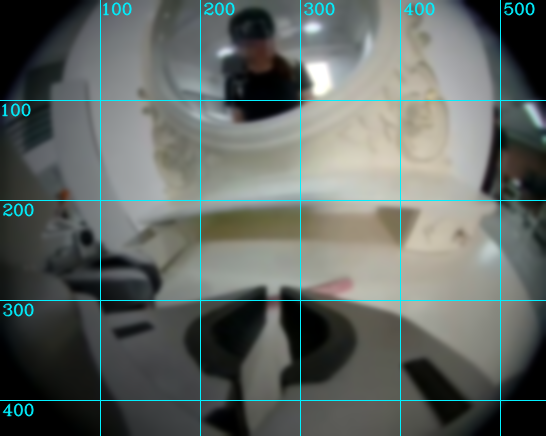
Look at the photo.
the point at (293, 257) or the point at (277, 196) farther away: the point at (293, 257)
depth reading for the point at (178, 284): 0.18 metres
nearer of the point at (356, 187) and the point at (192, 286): the point at (356, 187)
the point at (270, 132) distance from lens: 0.18 metres
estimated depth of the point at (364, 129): 0.15 metres
